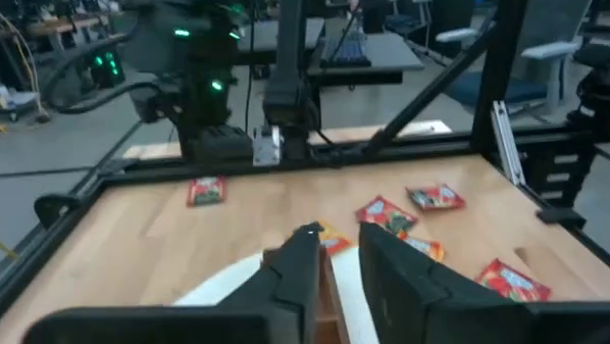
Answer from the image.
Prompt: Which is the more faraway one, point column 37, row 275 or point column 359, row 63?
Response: The more distant is point column 359, row 63.

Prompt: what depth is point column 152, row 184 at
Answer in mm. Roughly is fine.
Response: Point column 152, row 184 sits about 607 mm away.

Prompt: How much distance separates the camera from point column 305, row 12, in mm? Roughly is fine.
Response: That's 550 mm.

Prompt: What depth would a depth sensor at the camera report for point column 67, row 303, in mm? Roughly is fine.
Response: 385 mm, roughly.

